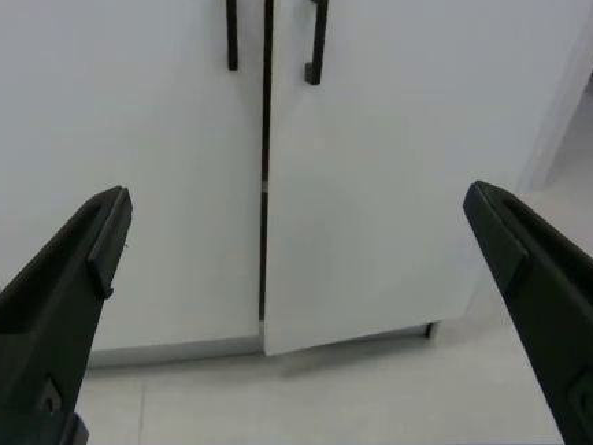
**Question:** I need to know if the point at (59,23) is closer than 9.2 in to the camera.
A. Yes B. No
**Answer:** B. No

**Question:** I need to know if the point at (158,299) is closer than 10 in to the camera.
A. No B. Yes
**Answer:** A. No

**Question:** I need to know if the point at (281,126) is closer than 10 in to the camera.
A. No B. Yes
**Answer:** A. No

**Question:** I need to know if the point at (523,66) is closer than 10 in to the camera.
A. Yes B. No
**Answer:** B. No

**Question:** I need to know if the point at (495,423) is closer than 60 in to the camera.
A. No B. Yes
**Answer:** B. Yes

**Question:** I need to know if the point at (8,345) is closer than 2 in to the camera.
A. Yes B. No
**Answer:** B. No

